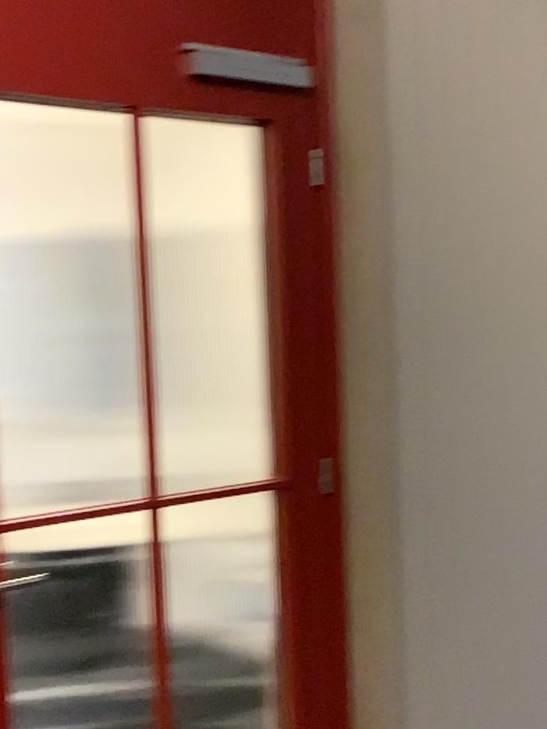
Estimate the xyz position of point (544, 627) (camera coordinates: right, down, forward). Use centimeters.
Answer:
(81, 78, 353)

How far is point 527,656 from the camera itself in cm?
348

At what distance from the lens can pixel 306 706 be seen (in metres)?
3.02

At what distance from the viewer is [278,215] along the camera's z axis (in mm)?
2971

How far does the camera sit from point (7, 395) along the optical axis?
2.46m

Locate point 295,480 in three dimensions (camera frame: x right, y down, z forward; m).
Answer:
(0.05, 0.29, 3.00)

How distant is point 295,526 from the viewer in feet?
9.85

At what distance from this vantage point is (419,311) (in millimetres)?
3169

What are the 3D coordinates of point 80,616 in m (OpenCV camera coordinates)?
(-0.64, 0.83, 3.96)

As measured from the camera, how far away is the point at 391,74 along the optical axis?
3.10m

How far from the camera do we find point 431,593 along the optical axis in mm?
3202

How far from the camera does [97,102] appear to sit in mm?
2611
